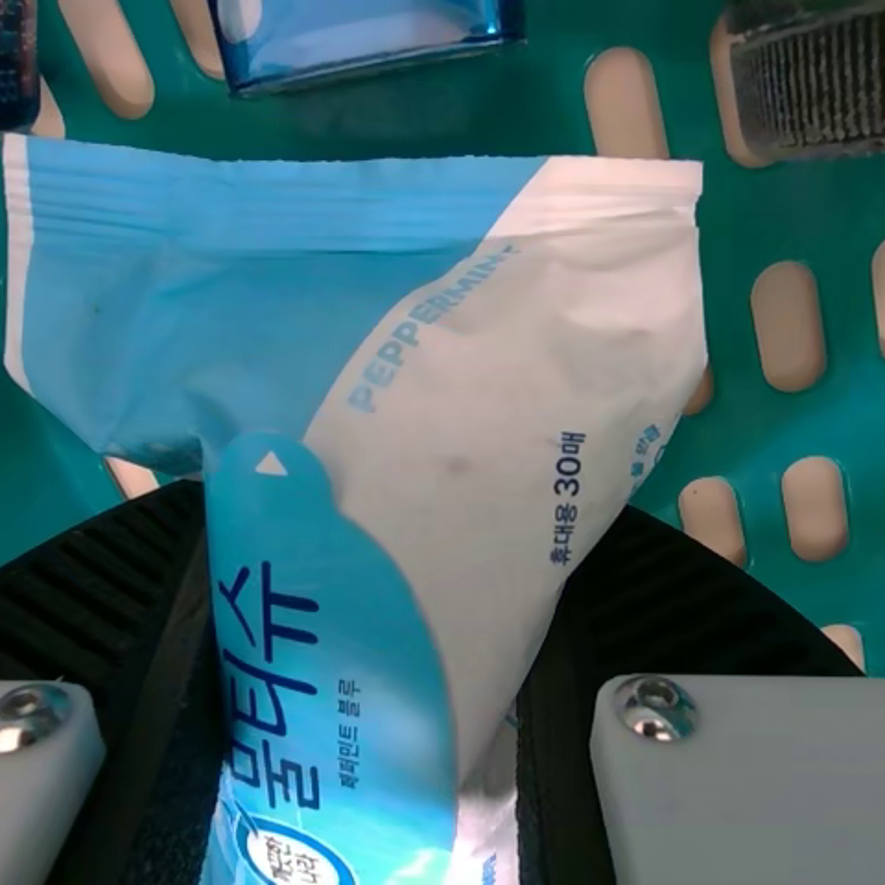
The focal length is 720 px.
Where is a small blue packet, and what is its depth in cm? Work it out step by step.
Location: (279, 45)
Opposite edges: (220, 46), (496, 46)
Apparent size = 496 - 220 = 276 px
Real size ≈ 3.4 cm
Depth = focal length * real size / apparent size = 720 * 3.4 / 276 = 8.9 cm
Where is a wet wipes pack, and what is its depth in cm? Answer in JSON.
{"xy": [423, 369], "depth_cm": 8.3}
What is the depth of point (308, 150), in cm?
11.4
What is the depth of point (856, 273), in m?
0.111
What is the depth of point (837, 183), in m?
0.106
